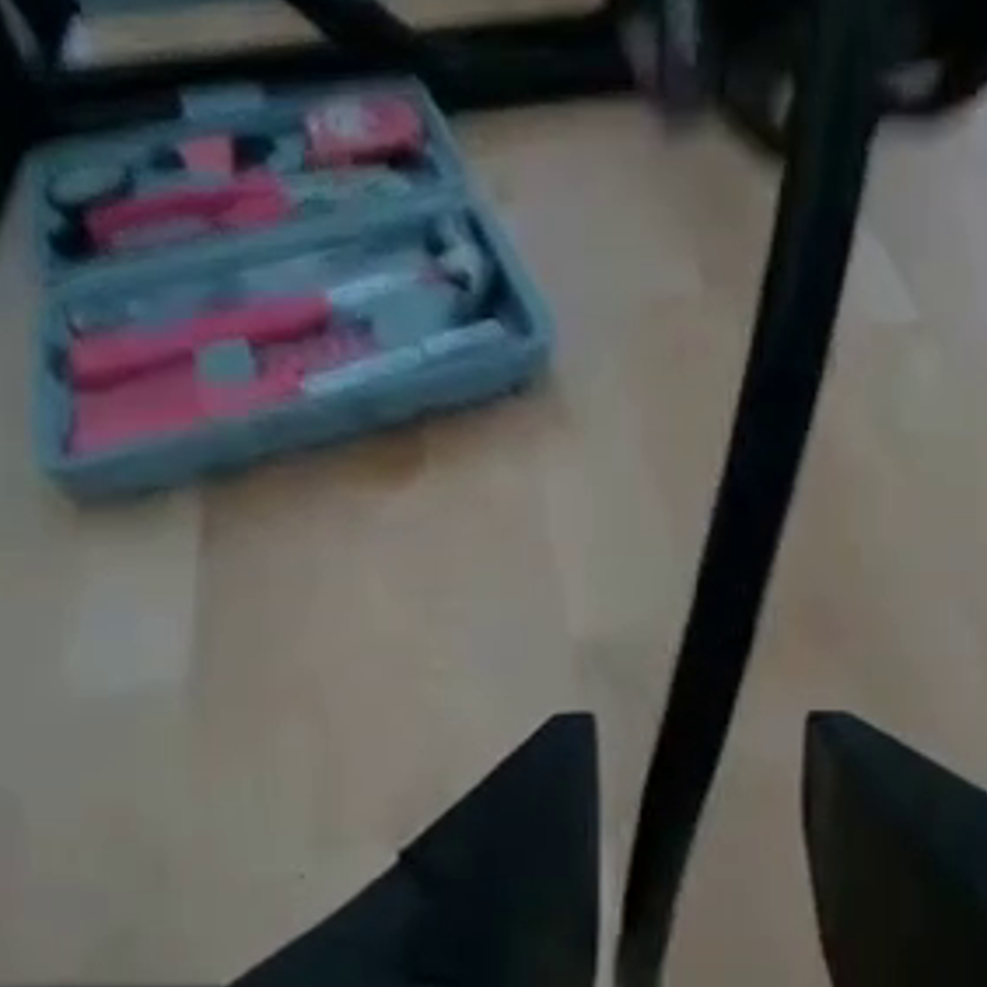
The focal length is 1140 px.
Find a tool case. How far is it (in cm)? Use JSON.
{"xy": [292, 295], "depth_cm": 49.7}
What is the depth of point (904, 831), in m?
0.078
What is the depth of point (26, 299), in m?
0.534
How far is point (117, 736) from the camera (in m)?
0.368
